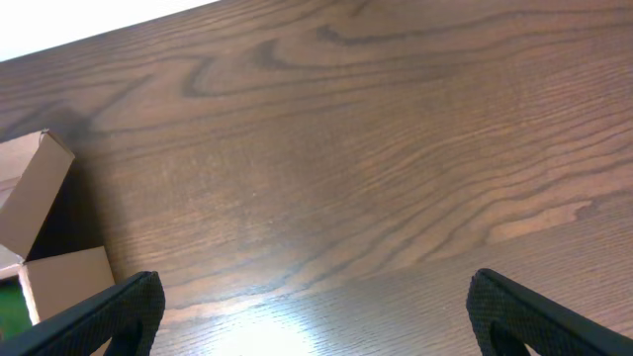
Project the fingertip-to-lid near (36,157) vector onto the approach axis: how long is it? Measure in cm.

21.1 centimetres

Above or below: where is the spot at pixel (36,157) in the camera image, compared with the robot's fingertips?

above

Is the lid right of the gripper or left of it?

left

